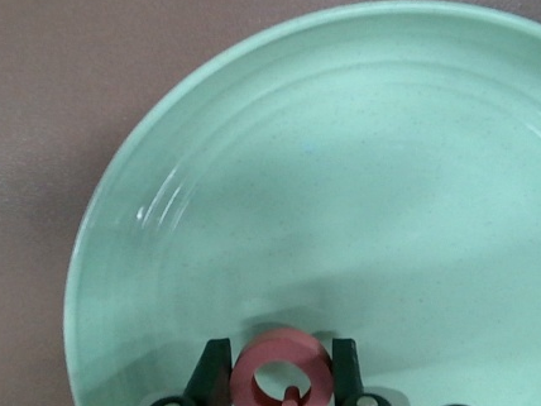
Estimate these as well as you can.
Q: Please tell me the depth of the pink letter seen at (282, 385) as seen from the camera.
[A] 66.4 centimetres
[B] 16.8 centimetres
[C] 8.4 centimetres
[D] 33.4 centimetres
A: [B] 16.8 centimetres
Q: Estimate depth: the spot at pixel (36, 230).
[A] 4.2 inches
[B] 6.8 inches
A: [B] 6.8 inches
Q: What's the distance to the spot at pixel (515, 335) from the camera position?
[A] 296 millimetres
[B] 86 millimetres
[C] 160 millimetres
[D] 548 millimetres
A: [C] 160 millimetres
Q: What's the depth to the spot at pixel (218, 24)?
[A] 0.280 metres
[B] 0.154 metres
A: [B] 0.154 metres
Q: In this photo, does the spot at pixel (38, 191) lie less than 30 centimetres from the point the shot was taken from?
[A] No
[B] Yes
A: [B] Yes
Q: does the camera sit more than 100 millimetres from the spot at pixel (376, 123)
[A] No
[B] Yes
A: [B] Yes
